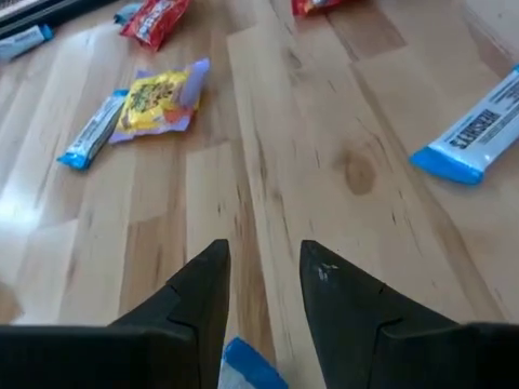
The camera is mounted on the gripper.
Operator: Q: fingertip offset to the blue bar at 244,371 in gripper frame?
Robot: Relative to the jaws and in their own frame, the blue bar at 244,371 is 6 millimetres left, 65 millimetres down and 18 millimetres forward.
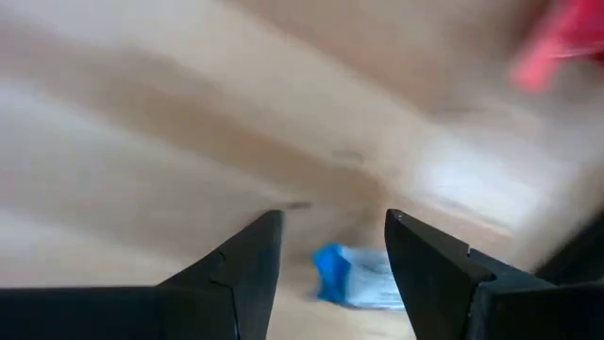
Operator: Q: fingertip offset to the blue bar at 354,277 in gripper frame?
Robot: Relative to the jaws and in their own frame, the blue bar at 354,277 is 9 millimetres right, 31 millimetres down and 8 millimetres forward.
